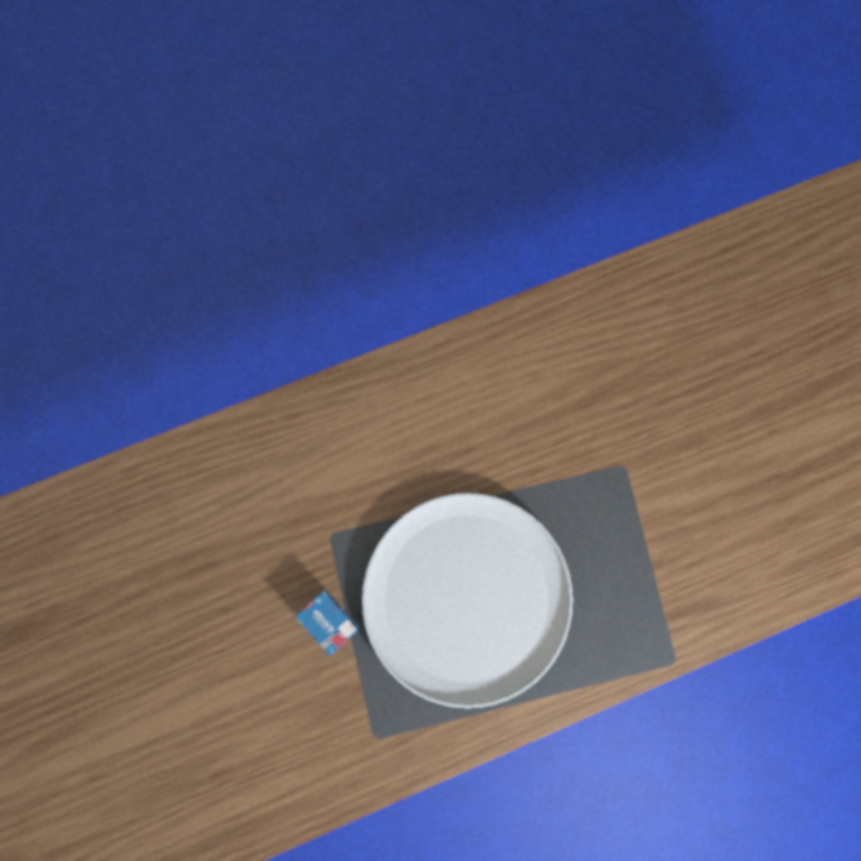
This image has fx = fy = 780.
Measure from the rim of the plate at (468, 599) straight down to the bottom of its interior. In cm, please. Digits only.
1.7
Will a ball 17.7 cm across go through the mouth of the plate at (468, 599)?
yes
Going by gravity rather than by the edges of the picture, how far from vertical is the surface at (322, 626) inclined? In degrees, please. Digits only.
90
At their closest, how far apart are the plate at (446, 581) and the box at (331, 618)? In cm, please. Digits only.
1.0
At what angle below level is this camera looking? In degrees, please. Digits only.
83
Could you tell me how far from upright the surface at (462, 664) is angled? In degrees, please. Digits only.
90
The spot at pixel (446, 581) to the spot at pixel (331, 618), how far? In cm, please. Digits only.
15.8
